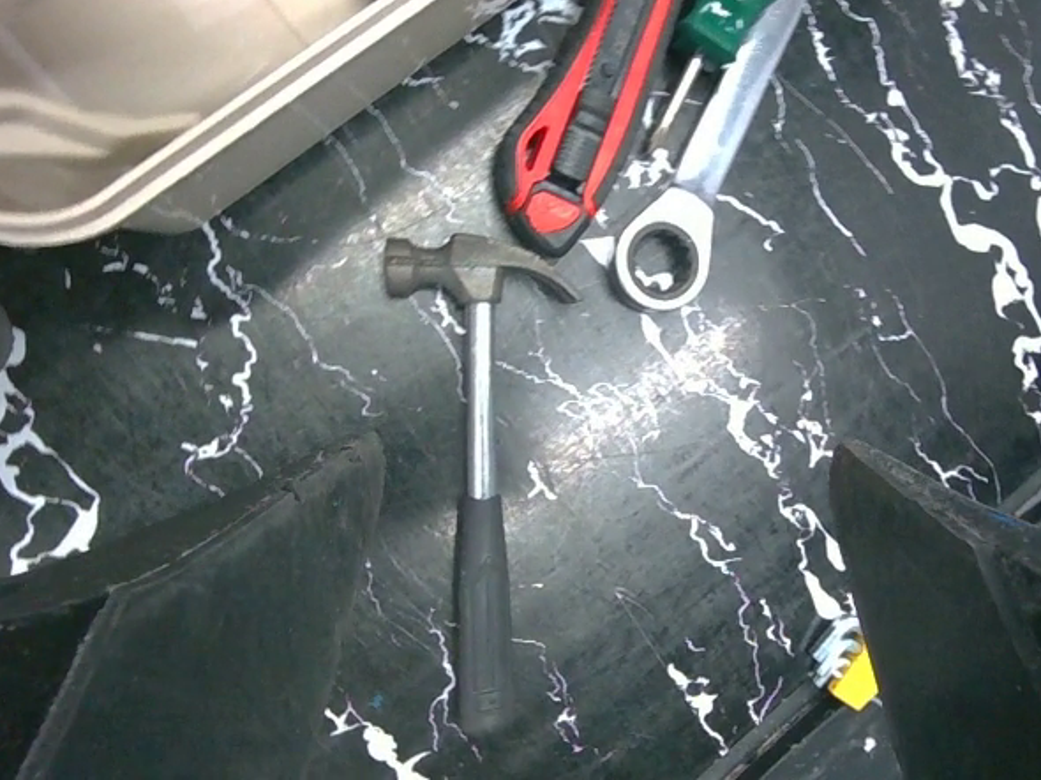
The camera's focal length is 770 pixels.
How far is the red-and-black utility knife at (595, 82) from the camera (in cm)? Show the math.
True size ~ 3.3 cm
Endpoints: (554, 62), (643, 105)
Size in pixels = sqrt((643 - 554)**2 + (105 - 62)**2) = 99 px
Distance = focal length * true size / size in pixels = 770 * 3.3 / 99 = 25.7 cm
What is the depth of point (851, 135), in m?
0.310
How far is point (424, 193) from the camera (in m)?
0.257
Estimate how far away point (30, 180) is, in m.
0.130
